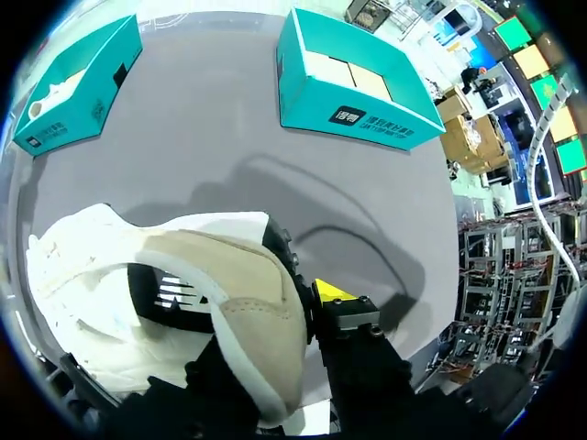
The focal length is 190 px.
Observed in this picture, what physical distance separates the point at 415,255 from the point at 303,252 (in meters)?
0.311

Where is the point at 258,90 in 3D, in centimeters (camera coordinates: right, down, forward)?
(-8.3, -25.4, 34.8)

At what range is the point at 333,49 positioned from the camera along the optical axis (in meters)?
0.398

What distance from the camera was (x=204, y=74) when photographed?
0.313m

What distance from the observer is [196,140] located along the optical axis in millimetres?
294

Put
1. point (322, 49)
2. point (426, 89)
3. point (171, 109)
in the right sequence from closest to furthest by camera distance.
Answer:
point (171, 109)
point (426, 89)
point (322, 49)

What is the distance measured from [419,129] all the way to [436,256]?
362 millimetres

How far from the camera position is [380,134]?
381 millimetres

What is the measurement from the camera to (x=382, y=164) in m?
0.423

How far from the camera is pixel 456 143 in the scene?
69.83 inches

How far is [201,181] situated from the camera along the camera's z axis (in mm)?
289

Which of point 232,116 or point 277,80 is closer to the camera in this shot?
point 232,116

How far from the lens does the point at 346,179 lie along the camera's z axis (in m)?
0.380

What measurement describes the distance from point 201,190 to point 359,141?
347 millimetres

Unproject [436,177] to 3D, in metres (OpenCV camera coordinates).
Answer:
(0.451, -0.109, 0.510)

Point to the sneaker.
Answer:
(238, 302)

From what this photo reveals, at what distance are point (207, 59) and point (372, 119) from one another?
0.403 m

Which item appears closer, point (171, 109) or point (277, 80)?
point (171, 109)
